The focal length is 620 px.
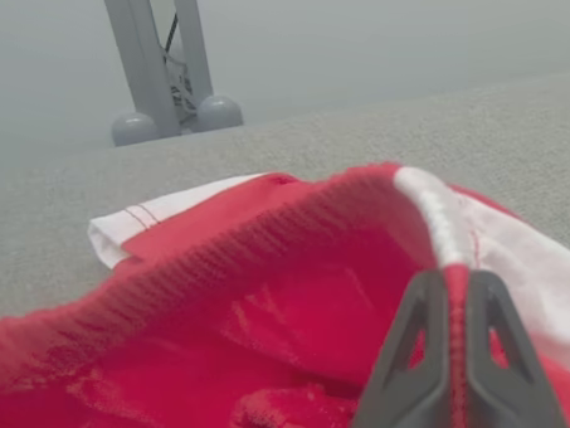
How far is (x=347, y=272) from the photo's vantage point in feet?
0.456

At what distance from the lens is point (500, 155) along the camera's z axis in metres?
0.283

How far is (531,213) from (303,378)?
5.35 inches

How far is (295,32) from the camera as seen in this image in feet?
1.911

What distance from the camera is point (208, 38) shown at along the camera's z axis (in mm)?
575

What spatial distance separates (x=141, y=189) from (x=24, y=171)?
0.057 m

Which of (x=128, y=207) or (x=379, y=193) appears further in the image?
(x=128, y=207)

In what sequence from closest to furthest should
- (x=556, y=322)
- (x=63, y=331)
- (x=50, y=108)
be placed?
(x=556, y=322) → (x=63, y=331) → (x=50, y=108)

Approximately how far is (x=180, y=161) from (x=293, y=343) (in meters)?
0.183

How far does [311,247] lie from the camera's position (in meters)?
0.137

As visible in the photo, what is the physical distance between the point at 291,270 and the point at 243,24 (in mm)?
464

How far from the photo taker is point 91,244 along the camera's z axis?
257 mm

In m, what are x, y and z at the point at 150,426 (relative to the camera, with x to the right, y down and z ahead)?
(-0.030, 0.049, 0.159)

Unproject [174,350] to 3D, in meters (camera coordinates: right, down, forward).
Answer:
(-0.024, 0.032, 0.157)

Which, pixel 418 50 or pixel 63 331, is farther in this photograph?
pixel 418 50

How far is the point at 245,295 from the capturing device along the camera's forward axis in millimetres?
150

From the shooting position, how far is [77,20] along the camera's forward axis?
1.766ft

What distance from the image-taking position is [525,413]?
63mm

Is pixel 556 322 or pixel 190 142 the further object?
pixel 190 142

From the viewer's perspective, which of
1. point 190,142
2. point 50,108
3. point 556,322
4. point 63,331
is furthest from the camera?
point 50,108

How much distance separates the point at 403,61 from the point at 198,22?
194 mm

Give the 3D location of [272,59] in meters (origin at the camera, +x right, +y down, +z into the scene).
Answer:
(-0.011, -0.141, 0.596)

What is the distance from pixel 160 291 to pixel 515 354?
9.2cm
